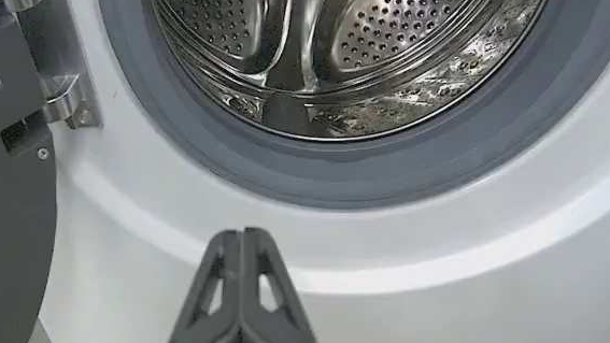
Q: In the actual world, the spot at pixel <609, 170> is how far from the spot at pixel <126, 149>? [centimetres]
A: 36.7
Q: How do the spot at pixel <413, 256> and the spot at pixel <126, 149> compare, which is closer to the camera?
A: spot at pixel <126, 149>
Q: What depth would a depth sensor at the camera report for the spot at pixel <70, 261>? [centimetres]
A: 43.8
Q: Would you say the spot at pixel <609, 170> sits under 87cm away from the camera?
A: Yes
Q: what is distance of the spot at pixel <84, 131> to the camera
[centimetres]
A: 38.7
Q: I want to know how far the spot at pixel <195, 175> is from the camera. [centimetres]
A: 41.6
